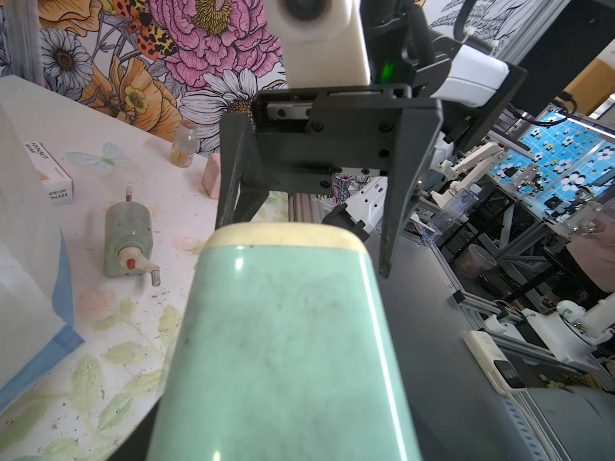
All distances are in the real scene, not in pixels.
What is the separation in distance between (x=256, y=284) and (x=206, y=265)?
16mm

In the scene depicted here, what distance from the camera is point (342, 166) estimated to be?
182mm

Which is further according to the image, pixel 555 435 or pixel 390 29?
pixel 555 435

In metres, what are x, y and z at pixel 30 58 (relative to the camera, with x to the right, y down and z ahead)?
(-0.665, -0.386, 0.549)

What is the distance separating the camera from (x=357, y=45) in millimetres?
138

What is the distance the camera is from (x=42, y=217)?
20.2cm

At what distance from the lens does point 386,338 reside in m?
0.068

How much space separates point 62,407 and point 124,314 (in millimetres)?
106

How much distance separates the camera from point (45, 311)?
0.159 metres

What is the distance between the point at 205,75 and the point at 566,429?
1.129 metres

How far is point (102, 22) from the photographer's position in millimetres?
536

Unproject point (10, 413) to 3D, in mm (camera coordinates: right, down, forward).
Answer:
(-281, 163, 224)

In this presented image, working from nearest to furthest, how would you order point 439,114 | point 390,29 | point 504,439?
point 439,114
point 390,29
point 504,439

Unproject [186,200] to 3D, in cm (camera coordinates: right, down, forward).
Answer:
(-26.2, -6.1, 53.3)

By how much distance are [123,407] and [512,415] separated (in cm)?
70.5

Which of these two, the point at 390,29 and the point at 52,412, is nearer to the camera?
the point at 390,29

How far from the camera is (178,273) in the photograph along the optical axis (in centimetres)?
40.9

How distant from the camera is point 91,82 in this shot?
0.605m

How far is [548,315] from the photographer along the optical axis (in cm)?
87.7

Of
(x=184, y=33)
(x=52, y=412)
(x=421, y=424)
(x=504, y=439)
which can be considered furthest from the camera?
(x=184, y=33)

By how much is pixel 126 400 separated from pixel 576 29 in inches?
43.90

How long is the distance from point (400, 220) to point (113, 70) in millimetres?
793

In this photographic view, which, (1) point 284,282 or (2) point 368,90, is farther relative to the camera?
(2) point 368,90
